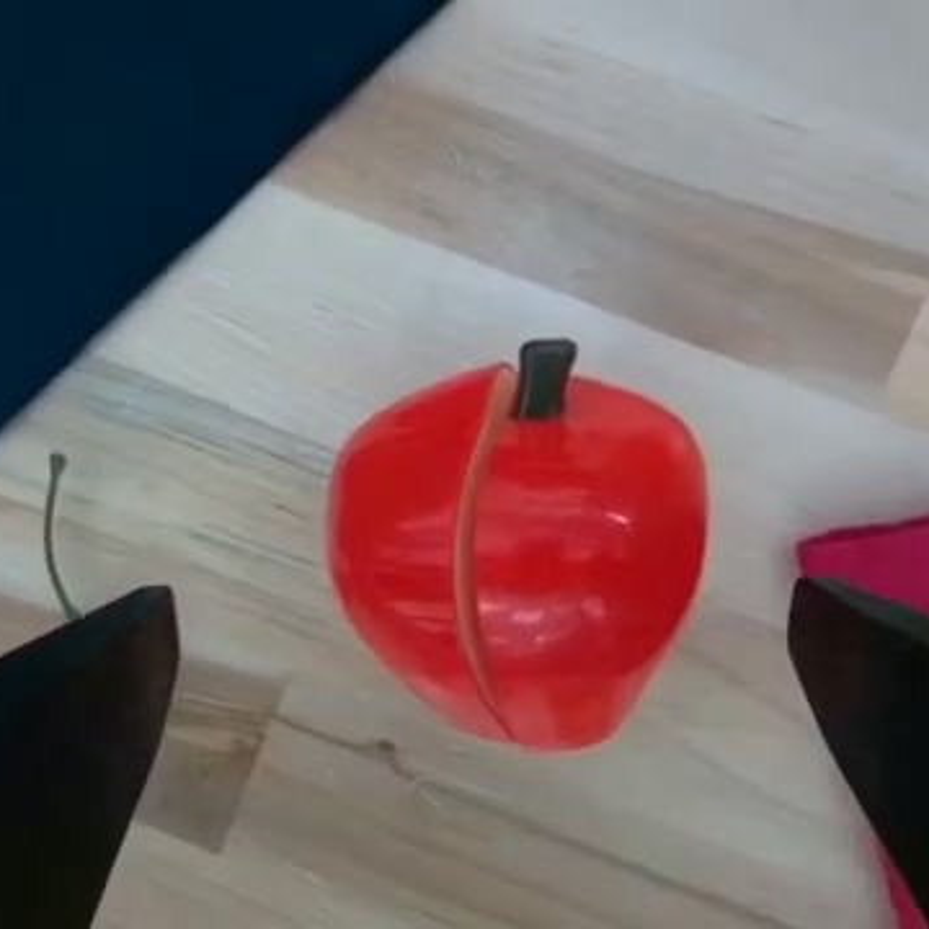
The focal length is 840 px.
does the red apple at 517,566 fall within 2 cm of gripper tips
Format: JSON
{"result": true}
